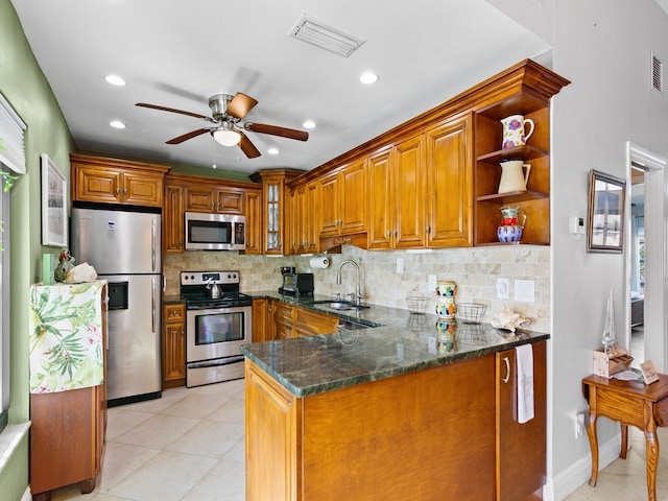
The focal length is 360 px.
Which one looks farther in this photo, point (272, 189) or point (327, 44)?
point (272, 189)

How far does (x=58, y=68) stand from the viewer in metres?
2.35

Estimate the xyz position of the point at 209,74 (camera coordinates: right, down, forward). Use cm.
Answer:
(-83, -116, 241)

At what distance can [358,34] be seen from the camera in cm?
201

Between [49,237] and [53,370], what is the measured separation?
0.92 metres

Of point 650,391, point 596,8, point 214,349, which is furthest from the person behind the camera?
point 214,349

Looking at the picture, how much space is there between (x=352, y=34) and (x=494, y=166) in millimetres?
1171

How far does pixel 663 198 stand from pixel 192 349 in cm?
461

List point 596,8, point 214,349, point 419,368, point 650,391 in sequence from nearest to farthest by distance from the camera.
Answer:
point 419,368
point 650,391
point 596,8
point 214,349

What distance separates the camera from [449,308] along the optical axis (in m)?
2.65

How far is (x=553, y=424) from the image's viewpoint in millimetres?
2094

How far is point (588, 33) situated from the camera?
2.30 meters

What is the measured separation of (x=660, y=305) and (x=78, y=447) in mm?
4301

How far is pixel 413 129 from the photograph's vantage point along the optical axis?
8.68ft

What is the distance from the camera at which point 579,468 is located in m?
2.22

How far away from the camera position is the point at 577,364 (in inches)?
87.6

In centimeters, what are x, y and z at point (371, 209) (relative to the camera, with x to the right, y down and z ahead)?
(32, -36, 314)

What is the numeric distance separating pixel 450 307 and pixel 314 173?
2.15 m

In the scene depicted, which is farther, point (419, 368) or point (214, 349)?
point (214, 349)

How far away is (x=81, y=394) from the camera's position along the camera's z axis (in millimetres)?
2150

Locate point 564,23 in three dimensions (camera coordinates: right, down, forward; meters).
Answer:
(1.36, -1.34, 2.16)

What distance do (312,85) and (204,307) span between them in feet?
8.74

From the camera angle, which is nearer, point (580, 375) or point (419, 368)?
point (419, 368)
